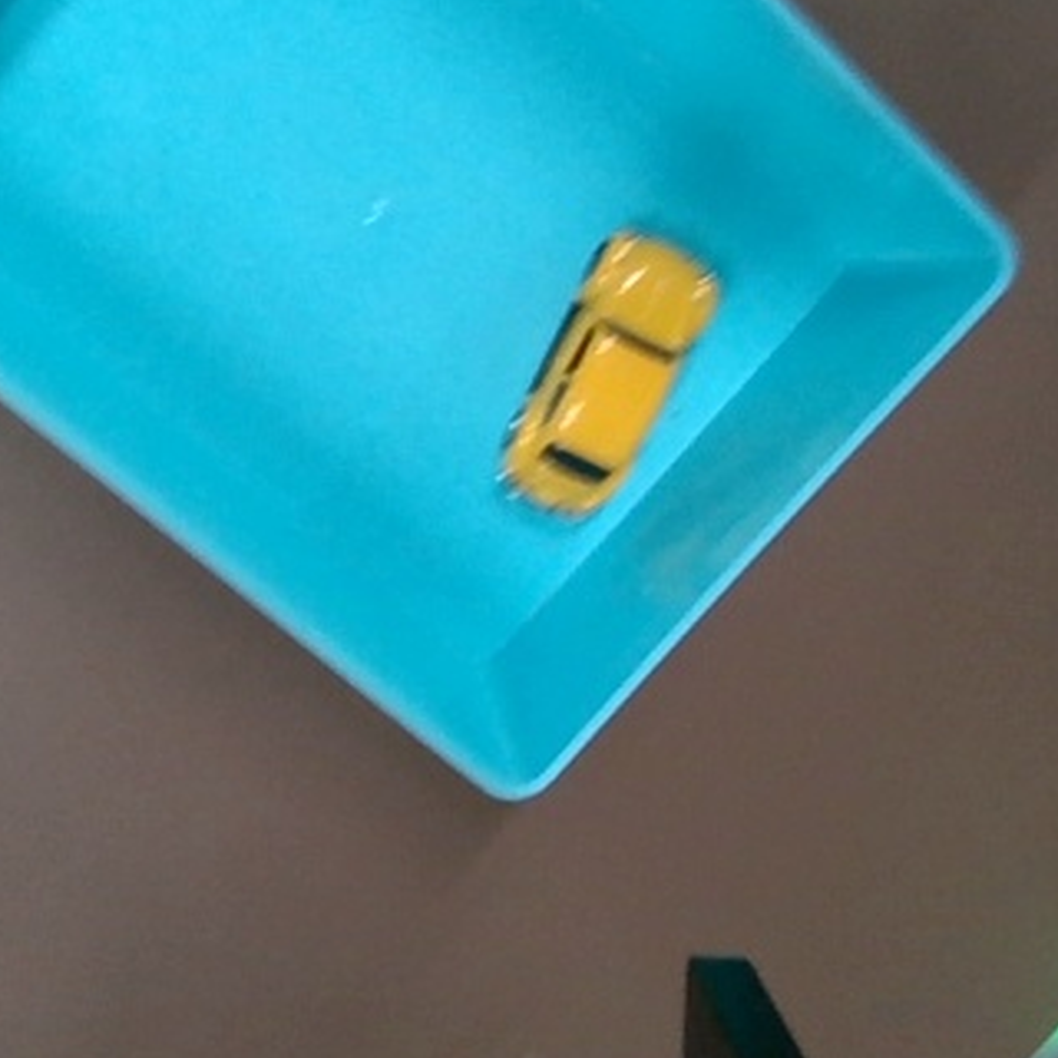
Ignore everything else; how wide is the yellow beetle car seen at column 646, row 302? 48 millimeters
